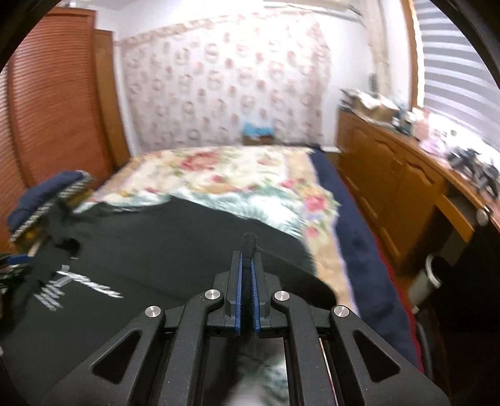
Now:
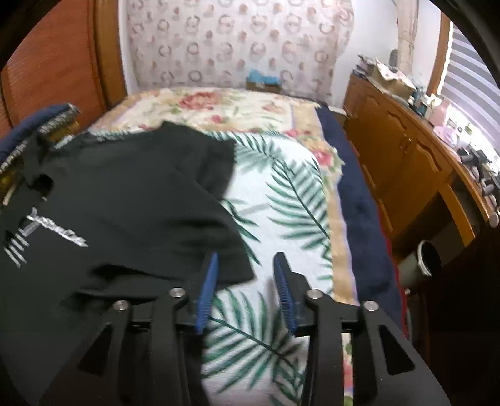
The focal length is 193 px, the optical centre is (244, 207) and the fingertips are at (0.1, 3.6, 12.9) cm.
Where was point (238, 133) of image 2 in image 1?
[237, 192]
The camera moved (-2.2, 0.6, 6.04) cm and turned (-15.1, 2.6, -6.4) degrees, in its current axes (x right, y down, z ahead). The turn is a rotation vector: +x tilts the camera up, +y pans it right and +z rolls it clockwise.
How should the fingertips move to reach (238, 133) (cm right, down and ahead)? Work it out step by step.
Match in image 1: (237, 192)
Lens distortion: too large to triangulate
Depth ~ 25.5 cm
Right of the camera ~ -0.9 cm
Down from the camera ~ -10.2 cm
Offset = (right, down, depth) - fingertips = (-0.9, -10.2, 25.5) - (0.1, 3.6, 12.9) = (-1.0, -13.8, 12.6) cm
If I closed now, would that point be between the fingertips? no
